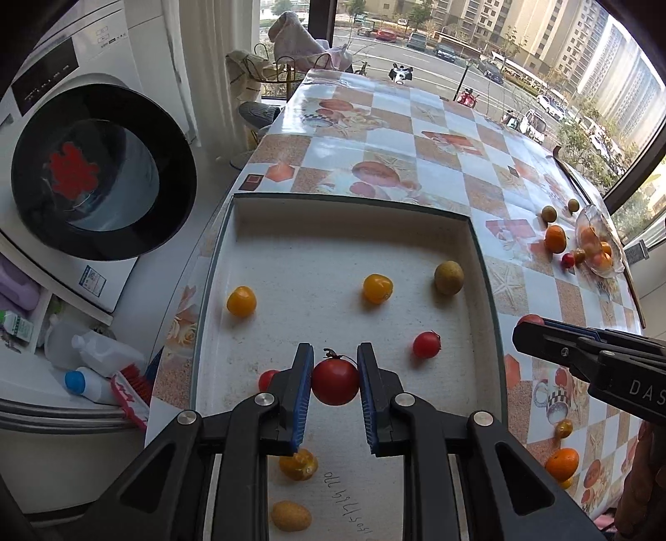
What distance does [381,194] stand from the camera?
0.249m

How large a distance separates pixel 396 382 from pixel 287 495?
0.408 feet

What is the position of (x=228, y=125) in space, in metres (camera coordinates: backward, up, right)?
(-0.833, 0.648, -0.437)

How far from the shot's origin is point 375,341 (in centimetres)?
18.2

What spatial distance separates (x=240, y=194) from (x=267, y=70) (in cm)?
70.9

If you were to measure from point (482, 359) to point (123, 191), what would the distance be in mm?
808

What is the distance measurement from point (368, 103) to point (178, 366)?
0.432 meters

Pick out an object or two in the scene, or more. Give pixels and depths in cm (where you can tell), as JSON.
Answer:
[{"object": "orange", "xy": [562, 462]}, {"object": "white tray", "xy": [333, 221], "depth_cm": 21.3}, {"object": "brownish round fruit", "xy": [448, 278], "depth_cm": 18.9}, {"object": "washing machine", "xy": [104, 175]}, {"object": "red tomato", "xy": [335, 382], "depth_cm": 10.7}]

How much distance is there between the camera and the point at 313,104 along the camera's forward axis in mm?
324

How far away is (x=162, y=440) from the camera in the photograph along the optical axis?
0.169 ft

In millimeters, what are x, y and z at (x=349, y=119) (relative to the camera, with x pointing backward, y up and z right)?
(-310, 234, 20)

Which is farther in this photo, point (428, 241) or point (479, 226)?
point (479, 226)

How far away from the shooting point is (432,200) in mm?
255

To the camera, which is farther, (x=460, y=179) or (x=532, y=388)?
(x=460, y=179)

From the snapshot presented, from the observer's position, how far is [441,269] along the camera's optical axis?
19.5 centimetres

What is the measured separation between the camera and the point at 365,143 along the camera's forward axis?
0.938 feet

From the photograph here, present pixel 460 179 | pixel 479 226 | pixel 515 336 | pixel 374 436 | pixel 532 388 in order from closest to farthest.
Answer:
pixel 374 436
pixel 515 336
pixel 532 388
pixel 479 226
pixel 460 179

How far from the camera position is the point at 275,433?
0.068m
